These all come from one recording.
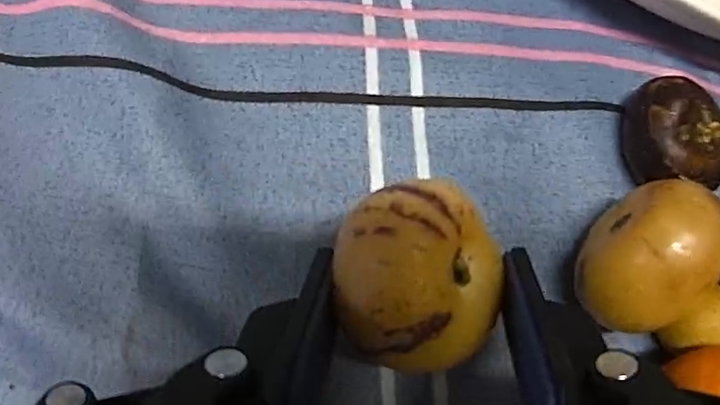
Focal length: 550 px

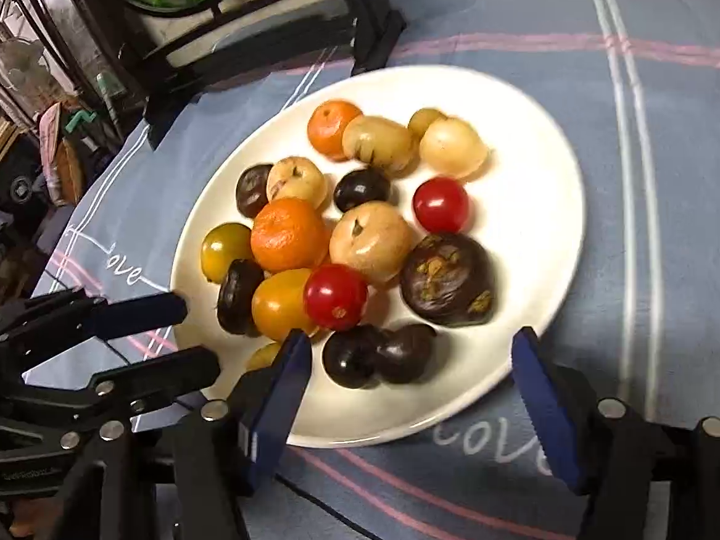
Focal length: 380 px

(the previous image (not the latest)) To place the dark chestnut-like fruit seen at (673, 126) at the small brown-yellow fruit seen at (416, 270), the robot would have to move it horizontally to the left in the image.
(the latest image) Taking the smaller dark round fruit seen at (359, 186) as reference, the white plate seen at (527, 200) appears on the right side in the photo.
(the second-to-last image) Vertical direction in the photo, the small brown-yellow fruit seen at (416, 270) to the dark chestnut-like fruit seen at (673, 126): up.
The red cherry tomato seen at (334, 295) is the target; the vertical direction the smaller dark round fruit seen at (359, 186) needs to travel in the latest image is down.
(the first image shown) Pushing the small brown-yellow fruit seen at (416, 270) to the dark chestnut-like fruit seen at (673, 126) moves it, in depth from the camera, farther
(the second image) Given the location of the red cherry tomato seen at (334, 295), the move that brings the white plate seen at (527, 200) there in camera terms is 0.09 m to the left, 0.04 m down and 0.04 m back.
